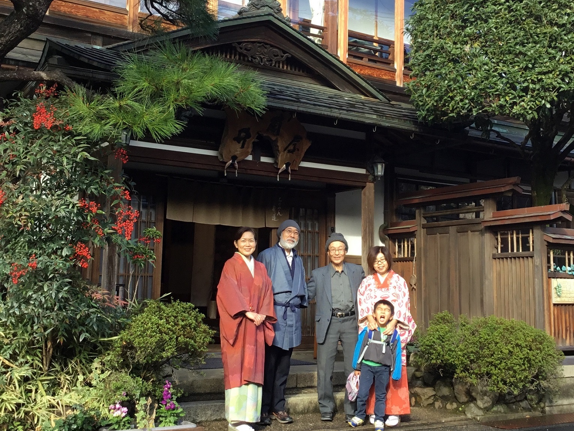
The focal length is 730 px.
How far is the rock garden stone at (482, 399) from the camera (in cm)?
849.2
